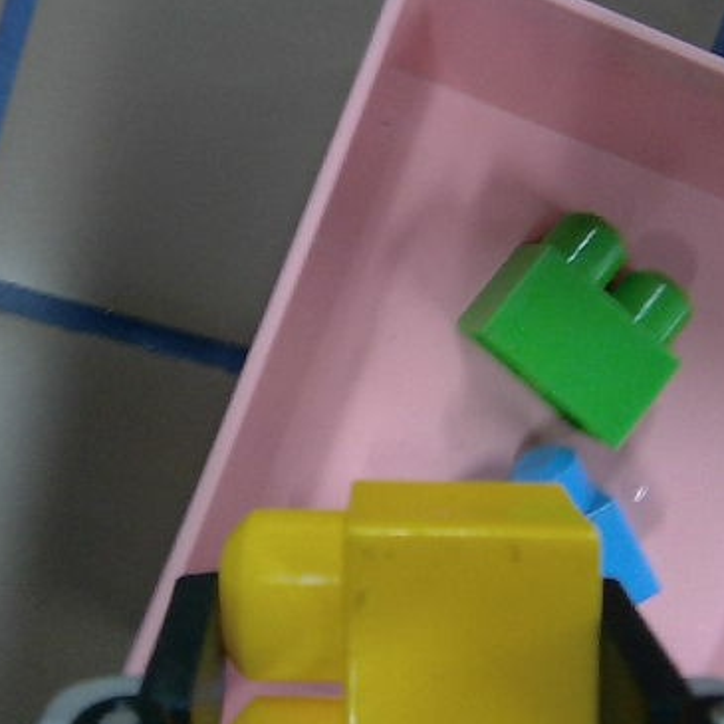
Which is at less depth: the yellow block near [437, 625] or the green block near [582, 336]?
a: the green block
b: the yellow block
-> b
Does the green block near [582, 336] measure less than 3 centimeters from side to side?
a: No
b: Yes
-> a
